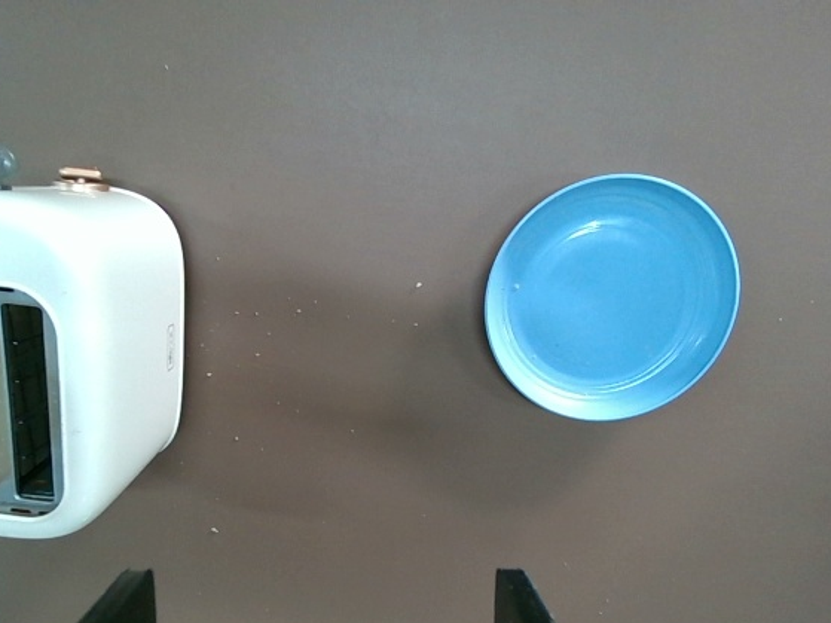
Imagine arms parked at each side of the frame. Which arm, right or left, would need to stretch more to reach the white toaster? right
In a per-half count of items, which half's total, left or right, does the white toaster add to? left
